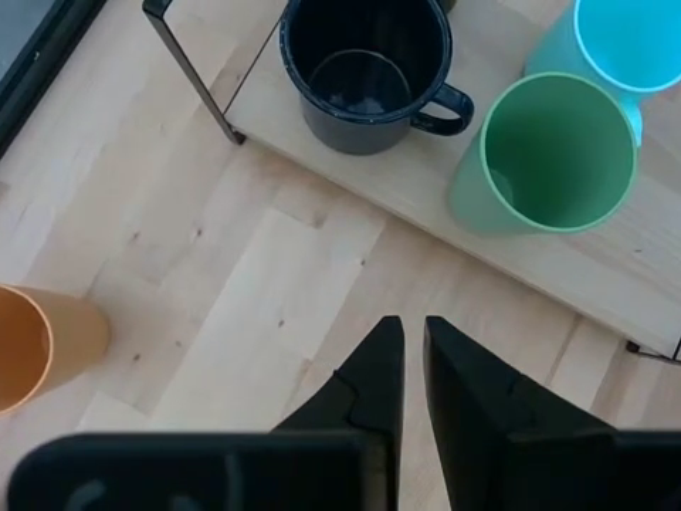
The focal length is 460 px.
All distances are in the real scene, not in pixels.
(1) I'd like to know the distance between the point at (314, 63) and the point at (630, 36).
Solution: roughly 0.227 meters
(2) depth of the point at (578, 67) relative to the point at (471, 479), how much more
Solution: roughly 0.211 meters
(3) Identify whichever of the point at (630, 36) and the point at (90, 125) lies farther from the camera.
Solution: the point at (90, 125)
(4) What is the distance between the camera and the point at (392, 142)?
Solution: roughly 0.330 meters
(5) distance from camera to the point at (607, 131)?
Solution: roughly 0.245 meters
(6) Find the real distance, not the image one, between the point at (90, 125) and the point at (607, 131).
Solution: roughly 0.388 meters
